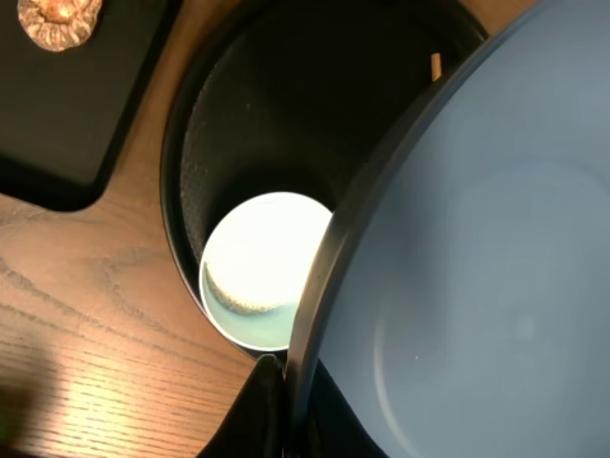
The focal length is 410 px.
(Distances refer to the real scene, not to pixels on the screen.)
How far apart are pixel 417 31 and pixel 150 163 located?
0.262 m

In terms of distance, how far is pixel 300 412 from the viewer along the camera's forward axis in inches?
2.77

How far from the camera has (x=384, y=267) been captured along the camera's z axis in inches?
4.43

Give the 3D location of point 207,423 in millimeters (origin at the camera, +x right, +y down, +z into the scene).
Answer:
(-84, 168, 354)

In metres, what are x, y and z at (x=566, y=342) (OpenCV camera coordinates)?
(0.092, 0.040, 0.148)

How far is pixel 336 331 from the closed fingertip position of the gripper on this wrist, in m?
0.019

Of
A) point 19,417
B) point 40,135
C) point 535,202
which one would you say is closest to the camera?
point 535,202

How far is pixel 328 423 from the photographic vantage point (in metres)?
0.062

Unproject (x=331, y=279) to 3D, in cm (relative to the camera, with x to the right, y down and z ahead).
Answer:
(0.5, 0.9, 7.4)

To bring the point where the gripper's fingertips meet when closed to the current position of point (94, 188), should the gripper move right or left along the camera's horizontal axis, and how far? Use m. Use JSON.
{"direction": "left", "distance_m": 0.148}

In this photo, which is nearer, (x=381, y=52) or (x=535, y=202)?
(x=535, y=202)

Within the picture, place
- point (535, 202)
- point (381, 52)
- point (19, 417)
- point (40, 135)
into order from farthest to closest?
point (381, 52) > point (19, 417) > point (40, 135) > point (535, 202)

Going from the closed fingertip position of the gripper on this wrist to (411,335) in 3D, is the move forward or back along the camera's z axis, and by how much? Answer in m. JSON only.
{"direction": "forward", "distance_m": 0.029}

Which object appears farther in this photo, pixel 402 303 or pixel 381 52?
pixel 381 52

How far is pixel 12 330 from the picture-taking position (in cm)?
28.4

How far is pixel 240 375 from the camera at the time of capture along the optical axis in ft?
1.182

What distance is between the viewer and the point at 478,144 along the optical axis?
0.109 meters

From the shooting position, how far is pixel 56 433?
30.6cm

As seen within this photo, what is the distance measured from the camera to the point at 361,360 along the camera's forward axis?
0.115 m

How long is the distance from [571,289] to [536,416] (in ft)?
0.161

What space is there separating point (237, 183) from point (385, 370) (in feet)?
0.777

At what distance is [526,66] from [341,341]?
0.082m

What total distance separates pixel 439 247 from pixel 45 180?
272 millimetres

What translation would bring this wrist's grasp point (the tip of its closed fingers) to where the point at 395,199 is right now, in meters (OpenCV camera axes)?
(0.027, -0.041, 0.010)

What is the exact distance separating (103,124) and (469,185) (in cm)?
26.2

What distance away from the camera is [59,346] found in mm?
298
